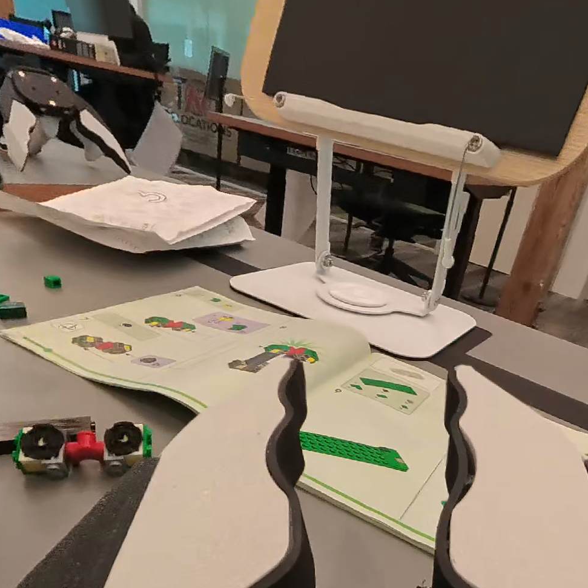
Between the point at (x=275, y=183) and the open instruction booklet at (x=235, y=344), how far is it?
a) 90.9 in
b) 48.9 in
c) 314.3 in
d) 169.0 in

a

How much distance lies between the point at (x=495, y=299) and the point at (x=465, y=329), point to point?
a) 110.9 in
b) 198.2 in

a

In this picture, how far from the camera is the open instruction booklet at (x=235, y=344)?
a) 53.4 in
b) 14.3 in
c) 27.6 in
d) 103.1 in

b

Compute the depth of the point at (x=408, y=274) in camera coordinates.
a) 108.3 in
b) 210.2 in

a

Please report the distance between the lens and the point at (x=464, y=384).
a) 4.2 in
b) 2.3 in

a

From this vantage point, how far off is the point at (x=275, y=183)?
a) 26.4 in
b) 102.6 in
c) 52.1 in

b

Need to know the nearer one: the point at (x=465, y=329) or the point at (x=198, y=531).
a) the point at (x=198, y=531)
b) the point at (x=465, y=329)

a

